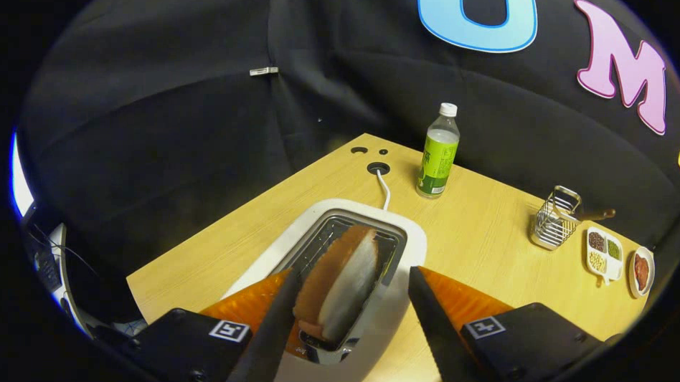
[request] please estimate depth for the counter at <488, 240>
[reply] 36.1 cm
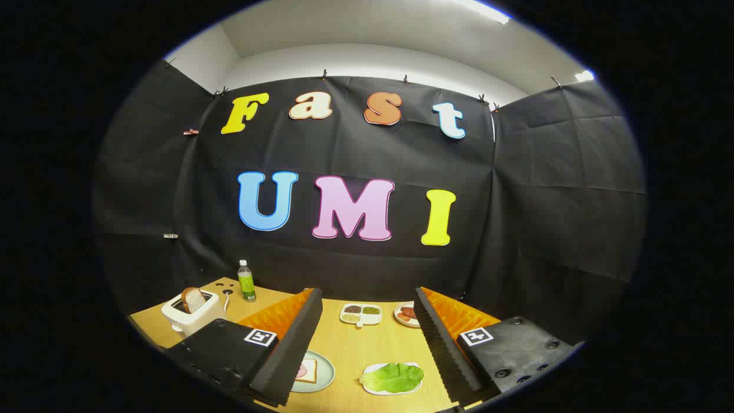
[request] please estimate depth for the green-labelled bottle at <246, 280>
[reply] 60.9 cm
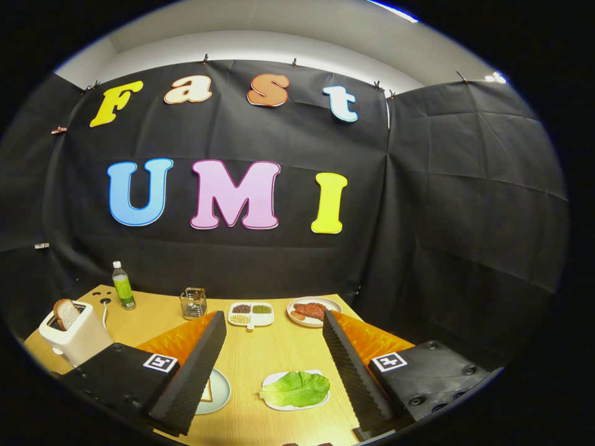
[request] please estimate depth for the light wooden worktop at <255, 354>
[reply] 41.8 cm
